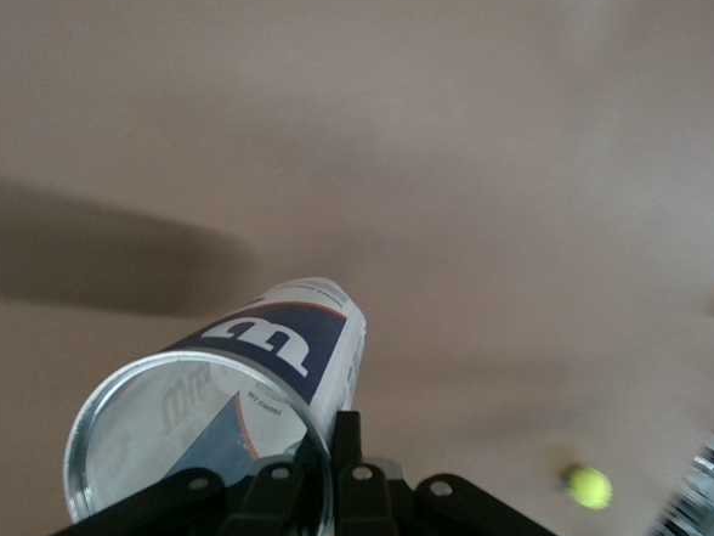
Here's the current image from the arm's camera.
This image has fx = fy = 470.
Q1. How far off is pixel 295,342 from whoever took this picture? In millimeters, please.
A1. about 162 millimeters

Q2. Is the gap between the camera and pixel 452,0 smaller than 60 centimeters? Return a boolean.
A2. true

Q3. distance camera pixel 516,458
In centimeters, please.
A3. about 74.0 centimeters

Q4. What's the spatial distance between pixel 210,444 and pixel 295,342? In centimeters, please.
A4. about 6.4 centimeters

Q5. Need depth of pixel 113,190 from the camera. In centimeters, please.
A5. about 32.6 centimeters

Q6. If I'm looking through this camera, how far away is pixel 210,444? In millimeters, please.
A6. about 188 millimeters

